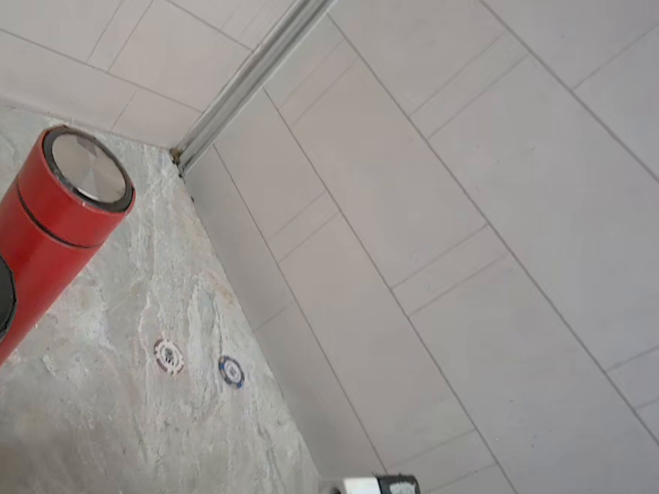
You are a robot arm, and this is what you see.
**Question:** Estimate the distance between the camera and pixel (575, 406). (Unit: centimetres)
**Answer:** 59.0

**Question:** Please tell me the depth of pixel (626, 315) as seen from the camera. (Unit: centimetres)
**Answer:** 57.8

**Question:** How far does pixel (368, 419) lie from the point of view of this shot? (Unit: centimetres)
**Answer:** 68.2

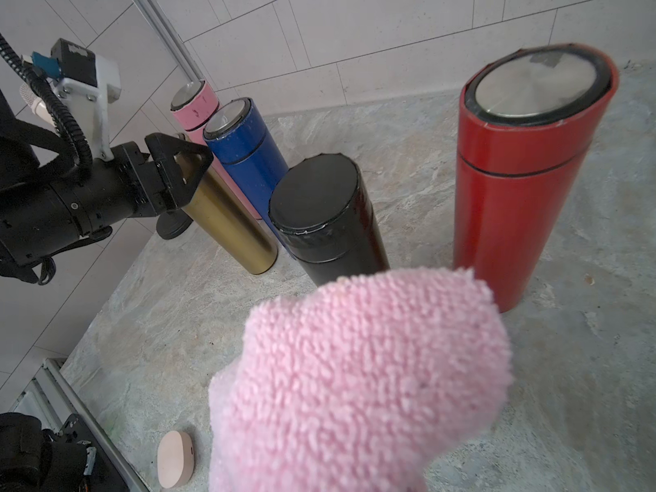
**Question:** Estimate the distance between the camera and pixel (345, 98). (Unit: centimetres)
**Answer:** 61.7

**Question:** Please tell me the depth of pixel (552, 89) as seen from the camera. (Unit: centimetres)
**Answer:** 15.6

**Question:** How far does pixel (127, 415) lie from the point of view of this shot? (Unit: centimetres)
**Answer:** 40.4

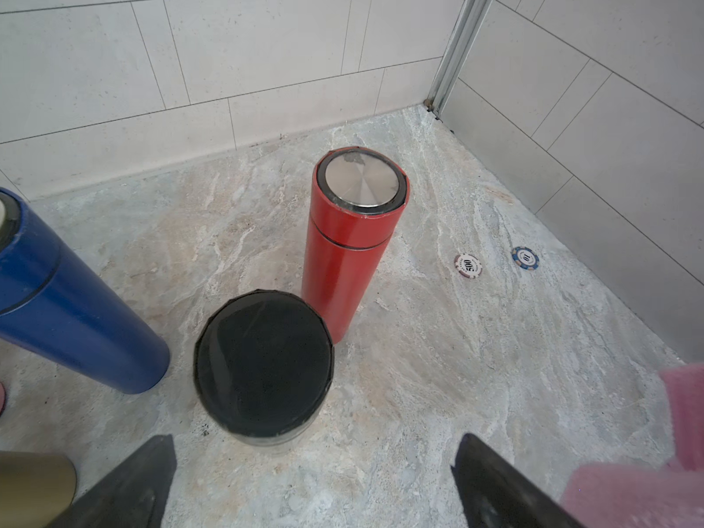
**Question:** Estimate the distance between the camera and pixel (548, 163). (Unit: centimetres)
**Answer:** 56.4

**Question:** Please tell me the depth of pixel (526, 297) as seen from the camera. (Unit: centimetres)
**Answer:** 45.7

**Question:** How far does pixel (595, 421) lie from the point of view of this shot? (Unit: centimetres)
**Answer:** 38.1

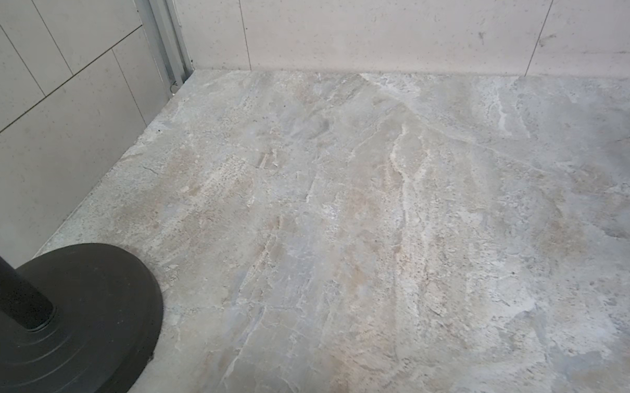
**Question:** Estimate the distance between the camera and pixel (315, 330). (Unit: centimetres)
**Answer:** 18.3

**Question:** Please tell me the depth of pixel (262, 301) as seen from the camera. (Unit: centimetres)
**Answer:** 19.8

**Question:** How far does pixel (274, 143) lie from the point of view of this shot? (Unit: centimetres)
**Answer:** 30.6

